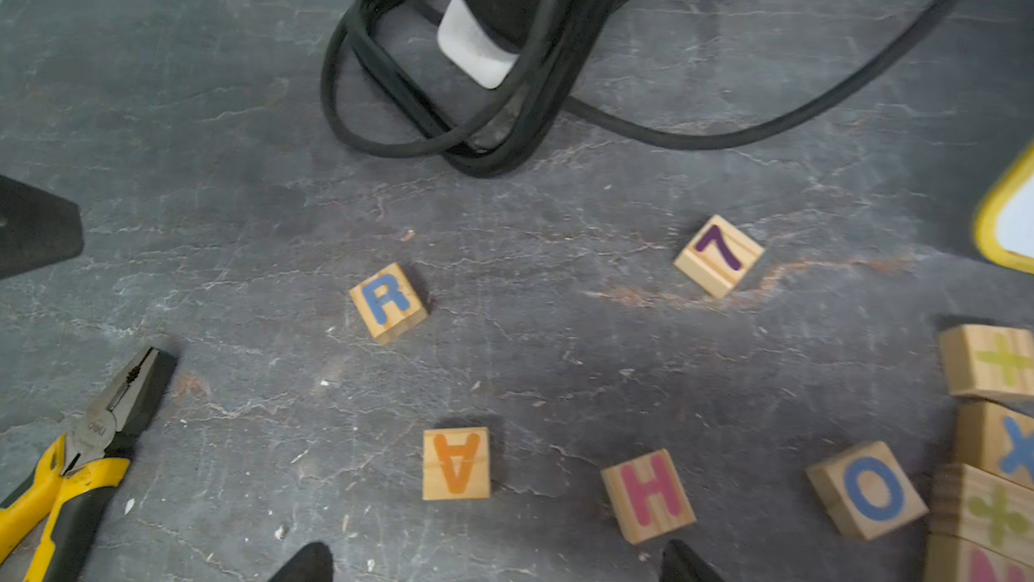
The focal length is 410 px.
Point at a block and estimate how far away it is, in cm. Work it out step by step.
Location: (651, 506)
Edges: (613, 509), (681, 484)
Size in the image = sqrt((681 - 613)^2 + (509 - 484)^2) = 72 px
Physical size: about 3.2 cm
Distance = focal length * physical size / size in the image = 410 * 3.2 / 72 = 18.2 cm
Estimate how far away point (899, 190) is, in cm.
23.6
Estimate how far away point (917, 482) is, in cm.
19.0
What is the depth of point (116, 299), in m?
0.242
